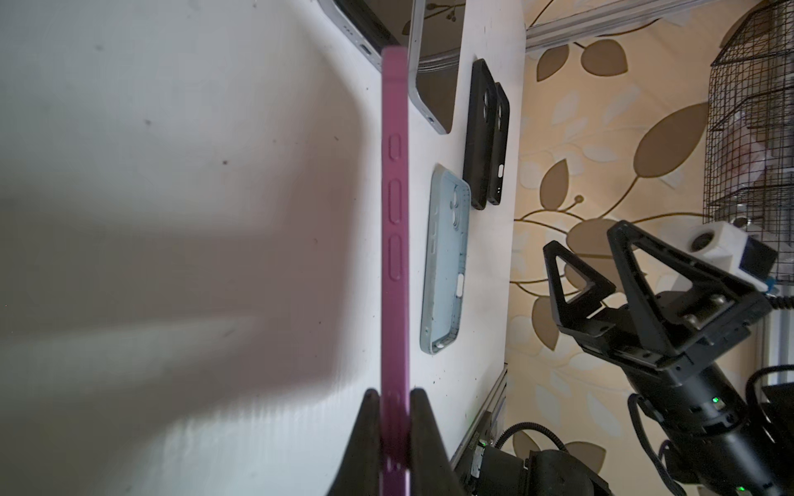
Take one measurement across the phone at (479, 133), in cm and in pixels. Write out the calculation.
Real span ≈ 16.0 cm
Edge pixels: (473, 206), (486, 63)
Span in the image = √((486 − 473)² + (206 − 63)²) = 144 px
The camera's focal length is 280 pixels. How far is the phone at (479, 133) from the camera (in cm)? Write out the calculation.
Depth = focal length × real span ÷ span in the image = 280 × 16.0 ÷ 144 = 31.1 cm
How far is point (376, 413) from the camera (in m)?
0.078
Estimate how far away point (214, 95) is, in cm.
8.6
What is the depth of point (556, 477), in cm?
30.8
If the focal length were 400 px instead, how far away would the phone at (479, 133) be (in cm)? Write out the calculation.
Depth = focal length × real span ÷ span in the image = 400 × 16.0 ÷ 144 = 44.4 cm
